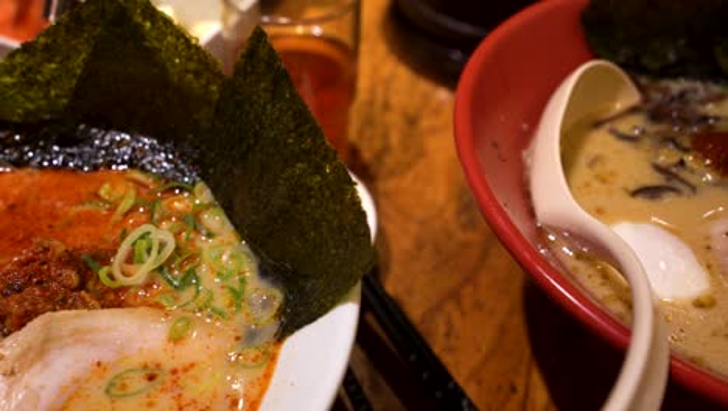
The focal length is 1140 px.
Question: What's the distance to the toasted seaweed strip located at column 287, row 187 from the camera position in millimetres?
Answer: 323 mm.

Question: ok so pixel column 406, row 234 and the chopped green onion located at column 151, row 256, which one is further away from the camera in this shot
Answer: Pixel column 406, row 234.

Question: Distance of pixel column 111, row 17 from the lens in millimetres?
Answer: 339 mm.

Question: Pixel column 164, row 89: more than 630 mm from the lens or not? (Y/N)
Answer: N.

Question: distance from camera to pixel column 329, row 167 in millimetres?
Answer: 311 mm.

